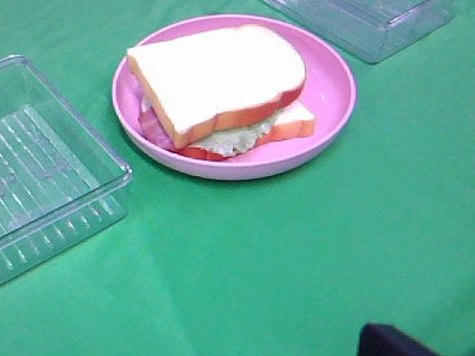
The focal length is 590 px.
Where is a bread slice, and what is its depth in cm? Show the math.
Location: (223, 78)
Endpoints: (150, 100), (295, 49)
Apparent size = √((295 - 150)² + (100 - 49)²) = 154 px
Real size ≈ 13.5 cm
Depth = focal length · real size / apparent size = 590 · 13.5 / 154 = 51.7 cm
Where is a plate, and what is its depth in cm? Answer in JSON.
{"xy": [328, 96], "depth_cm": 53.1}
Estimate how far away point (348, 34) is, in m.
0.585
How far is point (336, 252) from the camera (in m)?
0.436
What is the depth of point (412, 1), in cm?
63.7
